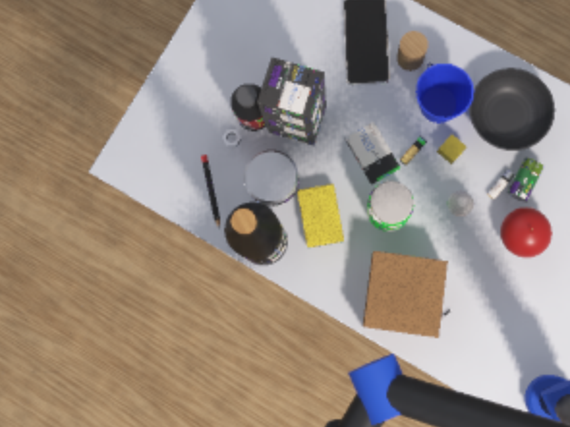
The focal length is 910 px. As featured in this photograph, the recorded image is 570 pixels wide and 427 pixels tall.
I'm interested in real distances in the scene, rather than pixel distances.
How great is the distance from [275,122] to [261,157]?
80mm

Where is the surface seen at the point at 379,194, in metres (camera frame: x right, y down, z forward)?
(0.137, -0.028, 1.318)

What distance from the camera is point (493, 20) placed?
2203 mm

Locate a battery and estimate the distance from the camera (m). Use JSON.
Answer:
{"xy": [526, 180], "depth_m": 1.378}

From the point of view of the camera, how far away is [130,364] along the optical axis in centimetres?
216.2

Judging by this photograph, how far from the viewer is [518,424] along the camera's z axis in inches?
35.70

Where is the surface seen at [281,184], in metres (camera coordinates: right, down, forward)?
(-0.006, -0.045, 1.398)

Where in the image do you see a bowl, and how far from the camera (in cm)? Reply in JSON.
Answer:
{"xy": [513, 109], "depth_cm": 142.1}

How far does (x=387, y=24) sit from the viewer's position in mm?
1446

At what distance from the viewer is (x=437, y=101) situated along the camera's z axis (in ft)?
4.690

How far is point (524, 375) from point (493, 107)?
41.5 centimetres

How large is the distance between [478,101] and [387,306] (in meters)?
0.355

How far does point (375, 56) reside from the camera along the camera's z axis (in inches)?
56.67

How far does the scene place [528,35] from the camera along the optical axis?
2194 mm

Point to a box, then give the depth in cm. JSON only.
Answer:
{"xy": [404, 294], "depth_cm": 132.8}

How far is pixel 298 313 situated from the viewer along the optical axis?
215.1 cm

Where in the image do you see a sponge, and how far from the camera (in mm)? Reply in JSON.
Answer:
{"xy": [319, 215], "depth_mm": 1396}
